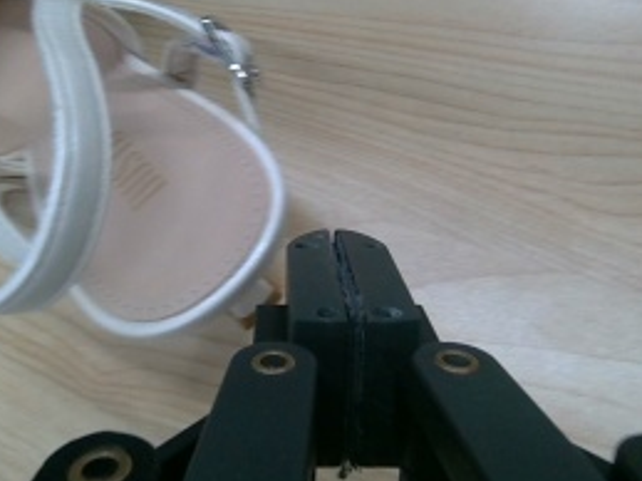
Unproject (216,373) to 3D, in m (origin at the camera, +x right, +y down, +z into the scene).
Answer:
(-0.032, 0.040, 0.162)

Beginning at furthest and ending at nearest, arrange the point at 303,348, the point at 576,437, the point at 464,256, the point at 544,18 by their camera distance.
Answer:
1. the point at 544,18
2. the point at 464,256
3. the point at 576,437
4. the point at 303,348

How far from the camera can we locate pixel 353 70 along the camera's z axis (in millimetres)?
191

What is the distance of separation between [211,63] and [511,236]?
4.87 inches

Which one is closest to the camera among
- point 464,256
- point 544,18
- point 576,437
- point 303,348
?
point 303,348

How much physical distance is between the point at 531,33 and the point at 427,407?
15.9 cm

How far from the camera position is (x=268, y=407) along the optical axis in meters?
0.063

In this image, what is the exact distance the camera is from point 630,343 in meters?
0.149

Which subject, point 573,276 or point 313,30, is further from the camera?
point 313,30

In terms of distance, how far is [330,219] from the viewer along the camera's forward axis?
0.174 metres

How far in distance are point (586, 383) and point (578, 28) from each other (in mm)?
115

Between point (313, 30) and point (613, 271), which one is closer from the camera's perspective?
point (613, 271)

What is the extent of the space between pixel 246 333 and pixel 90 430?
2.26 inches

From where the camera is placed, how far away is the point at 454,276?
162 mm

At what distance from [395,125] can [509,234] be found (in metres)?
0.051

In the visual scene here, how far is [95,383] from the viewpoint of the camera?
0.167 m

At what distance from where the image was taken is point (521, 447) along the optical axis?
0.058m

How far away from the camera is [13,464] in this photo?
0.530ft

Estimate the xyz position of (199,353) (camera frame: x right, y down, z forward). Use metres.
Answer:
(-0.038, 0.035, 0.165)

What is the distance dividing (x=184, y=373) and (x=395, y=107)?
0.363 feet

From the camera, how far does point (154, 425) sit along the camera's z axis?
0.524 feet

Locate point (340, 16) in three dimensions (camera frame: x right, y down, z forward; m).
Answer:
(0.007, -0.083, 0.200)

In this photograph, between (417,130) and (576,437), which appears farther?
(417,130)
